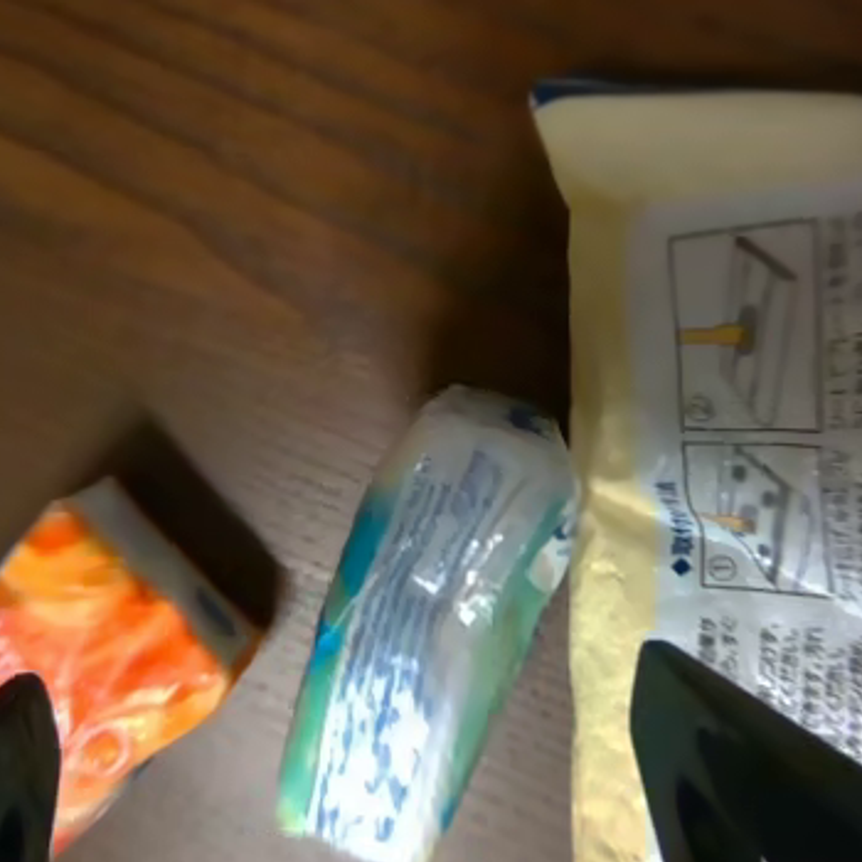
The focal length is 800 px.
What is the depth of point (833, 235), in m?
0.109
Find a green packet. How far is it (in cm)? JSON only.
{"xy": [432, 626], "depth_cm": 11.7}
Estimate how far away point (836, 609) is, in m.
0.120
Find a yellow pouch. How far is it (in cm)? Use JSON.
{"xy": [845, 444], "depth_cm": 11.1}
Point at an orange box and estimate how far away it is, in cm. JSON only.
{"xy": [75, 646], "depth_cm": 15.7}
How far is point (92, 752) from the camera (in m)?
0.161
